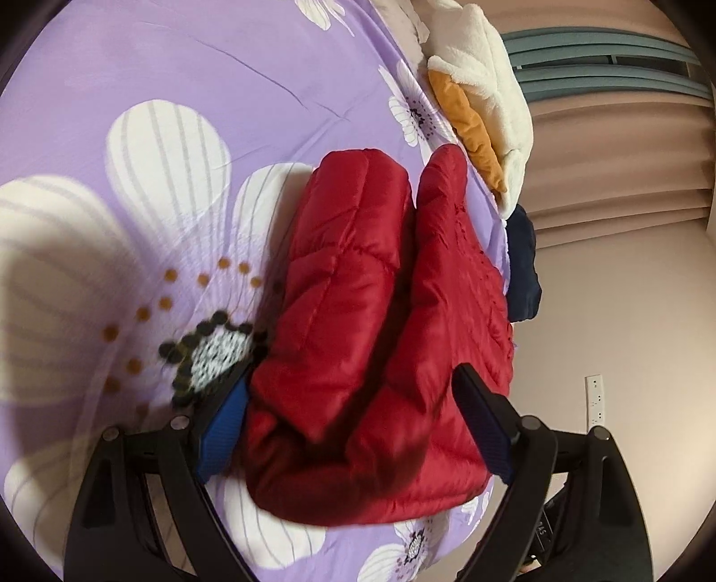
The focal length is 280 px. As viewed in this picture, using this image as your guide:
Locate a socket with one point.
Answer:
(595, 398)

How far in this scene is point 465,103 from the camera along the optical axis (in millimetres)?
398

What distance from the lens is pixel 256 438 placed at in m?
0.090

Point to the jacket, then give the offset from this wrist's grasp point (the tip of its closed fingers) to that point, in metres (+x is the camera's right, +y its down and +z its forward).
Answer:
[358, 291], offset (0.000, -0.036, -0.022)

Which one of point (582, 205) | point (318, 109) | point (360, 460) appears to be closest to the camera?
point (360, 460)

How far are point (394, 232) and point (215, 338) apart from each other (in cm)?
9.5

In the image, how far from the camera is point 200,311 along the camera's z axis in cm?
10.7

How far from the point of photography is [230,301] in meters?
0.121

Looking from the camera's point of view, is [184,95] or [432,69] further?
[432,69]

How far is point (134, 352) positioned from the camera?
0.079 metres

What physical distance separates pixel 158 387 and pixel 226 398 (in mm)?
32

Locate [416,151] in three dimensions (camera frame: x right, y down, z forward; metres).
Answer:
(0.093, -0.228, 0.398)

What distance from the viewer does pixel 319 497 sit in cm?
7.8

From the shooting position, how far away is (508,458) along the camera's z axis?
63 millimetres

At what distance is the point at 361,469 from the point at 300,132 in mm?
209

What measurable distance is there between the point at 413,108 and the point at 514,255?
18.76 inches

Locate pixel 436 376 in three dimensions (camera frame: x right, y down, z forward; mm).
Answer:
(30, 32, 100)

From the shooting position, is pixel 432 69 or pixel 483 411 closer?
pixel 483 411

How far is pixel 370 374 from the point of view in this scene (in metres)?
0.105
